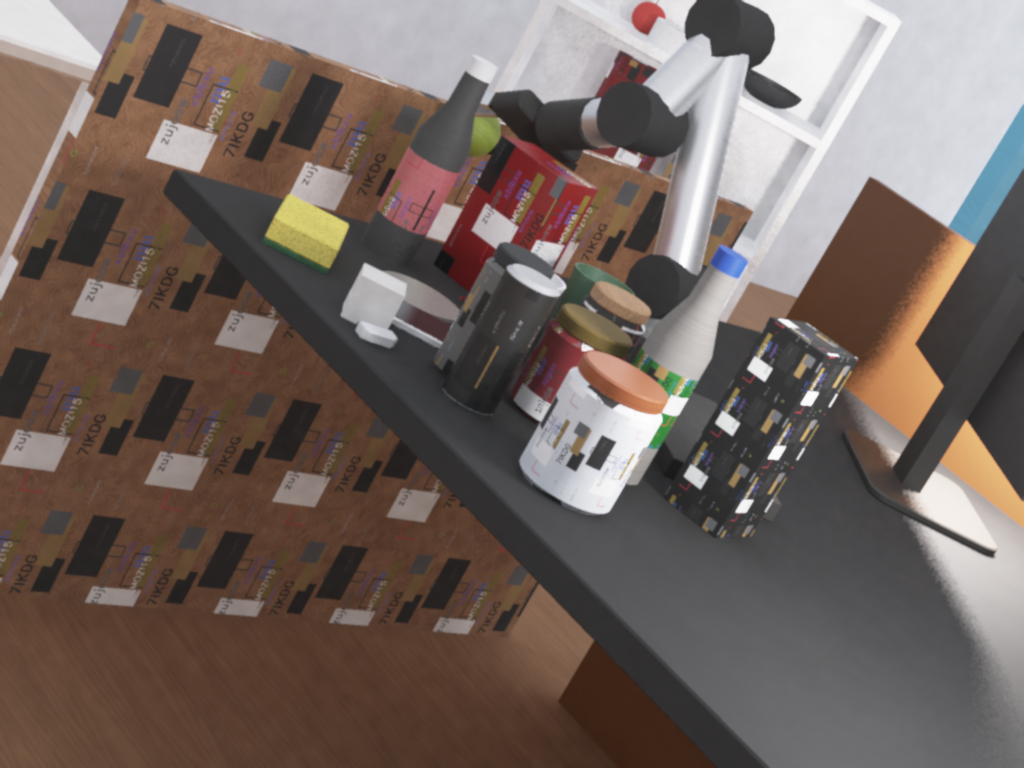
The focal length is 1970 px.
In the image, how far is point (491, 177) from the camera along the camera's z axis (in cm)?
213.0

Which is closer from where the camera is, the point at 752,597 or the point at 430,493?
the point at 752,597

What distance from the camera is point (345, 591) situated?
2.773 meters

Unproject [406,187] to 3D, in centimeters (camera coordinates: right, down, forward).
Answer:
(-11.1, -20.6, 206.8)

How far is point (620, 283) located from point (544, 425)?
47.8cm

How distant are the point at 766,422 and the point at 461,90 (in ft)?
1.708

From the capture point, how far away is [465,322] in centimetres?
181.1

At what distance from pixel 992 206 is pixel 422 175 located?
2729mm

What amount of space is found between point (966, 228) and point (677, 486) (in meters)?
2.868

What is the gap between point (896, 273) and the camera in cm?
263.0

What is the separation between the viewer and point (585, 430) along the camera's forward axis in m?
1.649

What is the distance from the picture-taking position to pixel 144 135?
2171mm

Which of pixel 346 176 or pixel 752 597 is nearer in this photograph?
pixel 752 597

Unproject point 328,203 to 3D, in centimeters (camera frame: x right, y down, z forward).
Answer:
(-22.1, -21.7, 237.4)

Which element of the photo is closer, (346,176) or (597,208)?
(346,176)

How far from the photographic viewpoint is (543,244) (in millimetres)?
2107

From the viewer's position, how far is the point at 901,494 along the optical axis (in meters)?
2.246
